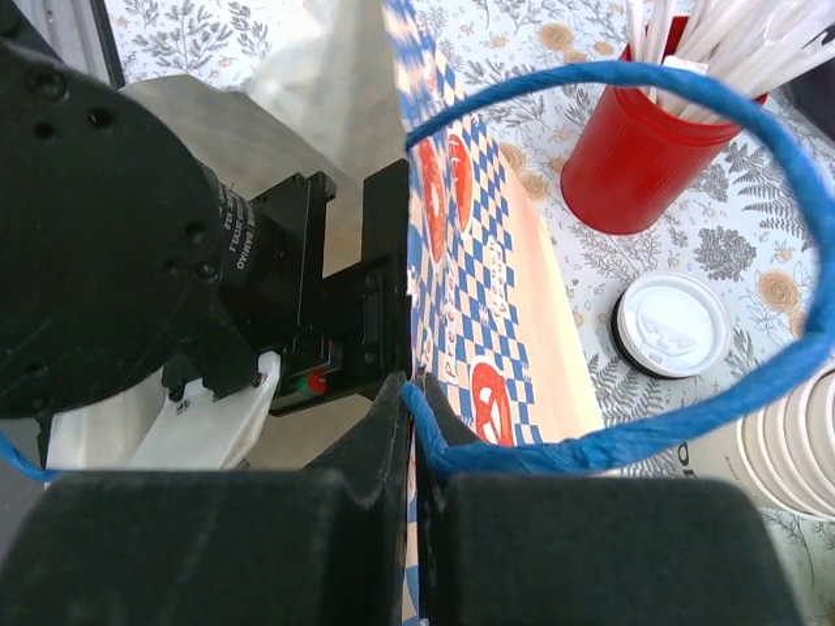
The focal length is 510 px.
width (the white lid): 3.8in.
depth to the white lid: 17.0in.
